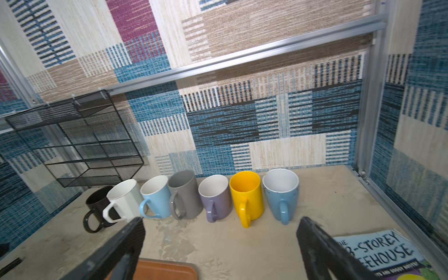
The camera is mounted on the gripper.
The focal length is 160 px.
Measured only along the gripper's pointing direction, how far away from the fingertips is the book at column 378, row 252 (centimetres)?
10 centimetres
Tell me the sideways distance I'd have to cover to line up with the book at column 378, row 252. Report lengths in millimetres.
279 millimetres to the right
